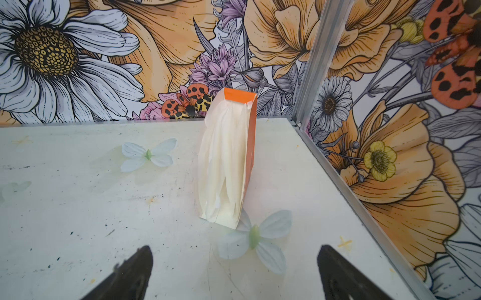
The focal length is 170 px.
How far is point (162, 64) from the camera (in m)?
0.37
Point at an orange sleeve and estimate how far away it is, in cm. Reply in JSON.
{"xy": [238, 94], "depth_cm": 23.8}
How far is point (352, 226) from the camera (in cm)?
25.0
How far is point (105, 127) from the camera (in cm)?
38.1
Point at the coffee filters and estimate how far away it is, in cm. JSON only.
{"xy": [223, 166], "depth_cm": 21.0}
